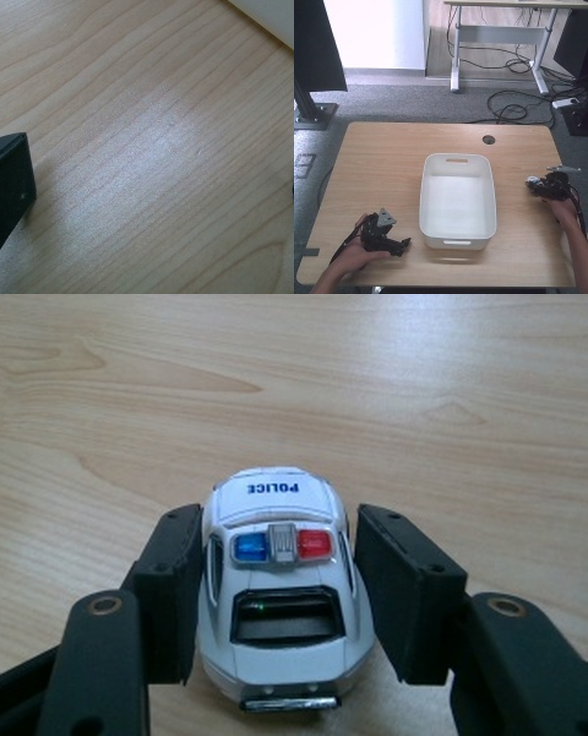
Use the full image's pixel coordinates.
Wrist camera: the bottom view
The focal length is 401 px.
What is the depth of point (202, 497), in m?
0.137
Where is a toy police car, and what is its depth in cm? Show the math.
Pixel: (277, 578)
Edges: (286, 467), (286, 709)
Size in the image = 709 − 467 = 242 px
Real size ≈ 5.3 cm
Distance from the camera = focal length × real size ÷ size in the image = 401 × 5.3 ÷ 242 = 8.8 cm
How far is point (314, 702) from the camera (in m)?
0.080
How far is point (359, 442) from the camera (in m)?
0.144
